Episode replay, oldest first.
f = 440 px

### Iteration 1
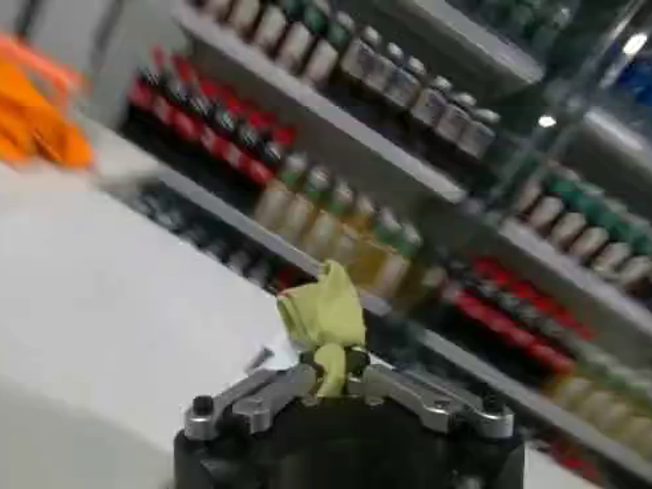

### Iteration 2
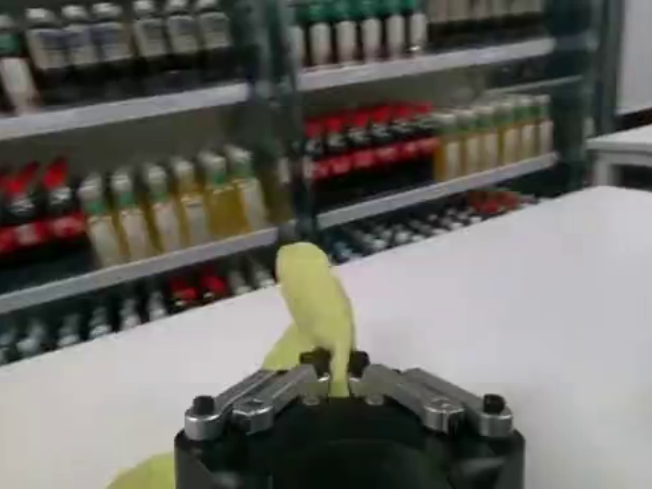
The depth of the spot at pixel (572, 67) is 137.6 centimeters.
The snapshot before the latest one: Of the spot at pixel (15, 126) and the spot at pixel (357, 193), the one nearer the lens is the spot at pixel (15, 126).
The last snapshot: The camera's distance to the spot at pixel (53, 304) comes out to 114.0 centimeters.
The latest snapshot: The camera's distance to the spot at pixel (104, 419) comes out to 39.3 centimeters.
